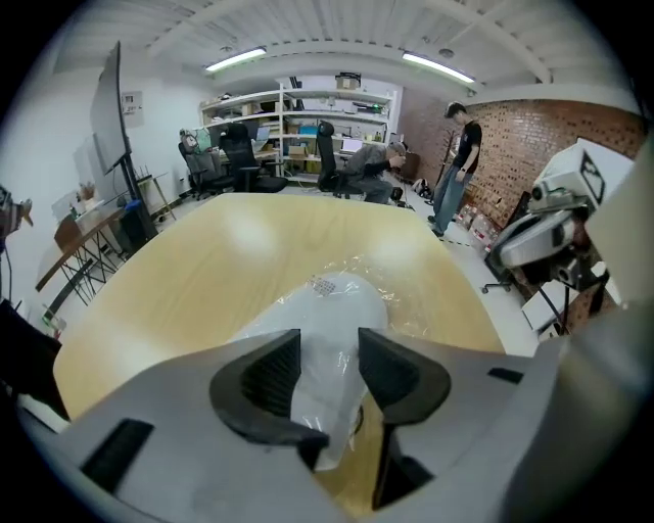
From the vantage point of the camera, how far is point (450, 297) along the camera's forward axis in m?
0.18

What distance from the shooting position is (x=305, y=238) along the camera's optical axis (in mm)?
259

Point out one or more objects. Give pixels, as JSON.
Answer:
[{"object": "bagged shoe", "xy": [329, 306]}]

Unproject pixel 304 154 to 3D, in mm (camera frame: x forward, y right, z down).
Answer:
(2495, -447, -1852)

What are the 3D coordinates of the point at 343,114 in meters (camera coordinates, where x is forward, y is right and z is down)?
(2.112, 0.265, -2.460)

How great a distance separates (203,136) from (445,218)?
334.8cm

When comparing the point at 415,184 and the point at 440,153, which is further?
the point at 415,184

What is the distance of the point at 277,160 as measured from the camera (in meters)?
2.64

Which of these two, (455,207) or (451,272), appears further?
(455,207)

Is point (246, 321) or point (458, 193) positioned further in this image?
point (458, 193)

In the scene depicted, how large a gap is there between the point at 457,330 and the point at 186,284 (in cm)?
33.9

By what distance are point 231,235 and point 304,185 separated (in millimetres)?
3160

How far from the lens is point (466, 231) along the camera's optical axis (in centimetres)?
226.9

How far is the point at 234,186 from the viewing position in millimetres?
1470

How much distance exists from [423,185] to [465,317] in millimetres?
4987

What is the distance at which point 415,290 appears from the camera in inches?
7.34

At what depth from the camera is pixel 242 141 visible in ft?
4.62

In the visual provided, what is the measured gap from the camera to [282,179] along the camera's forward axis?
1.77 m
